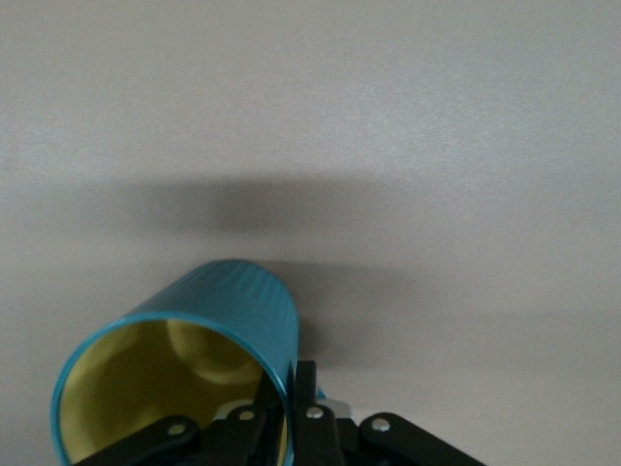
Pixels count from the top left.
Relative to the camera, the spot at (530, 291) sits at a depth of 20.8 cm.
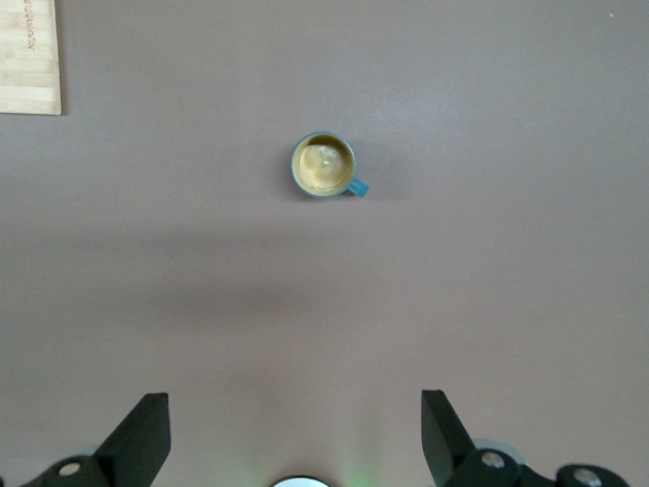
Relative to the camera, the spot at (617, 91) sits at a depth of 59.9 cm.
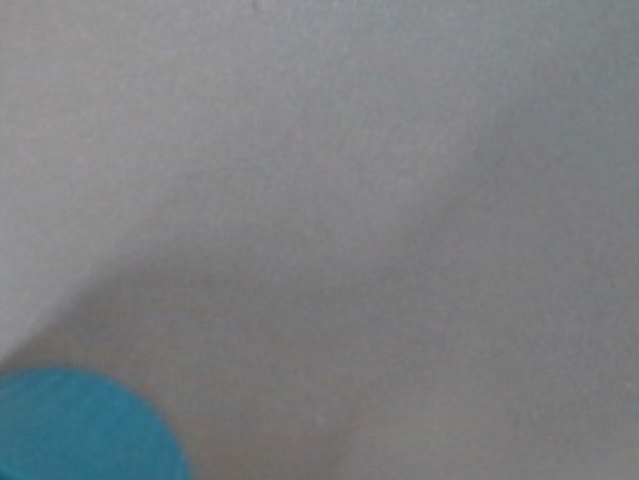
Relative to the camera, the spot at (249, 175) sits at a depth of 22.5 cm.
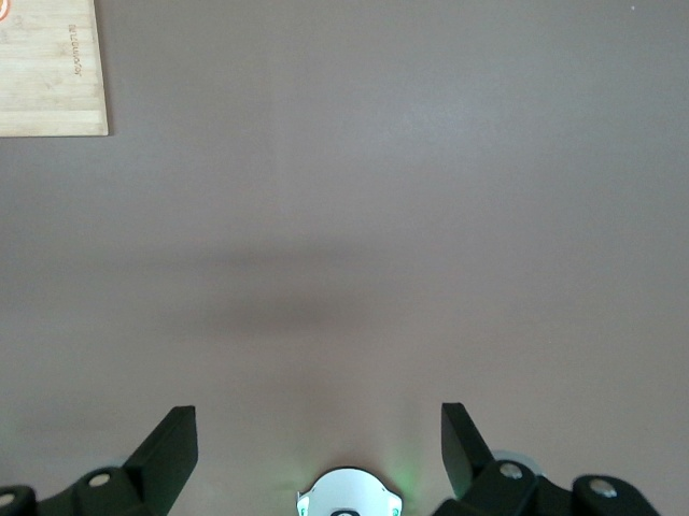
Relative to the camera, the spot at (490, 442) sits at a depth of 71.8 cm.
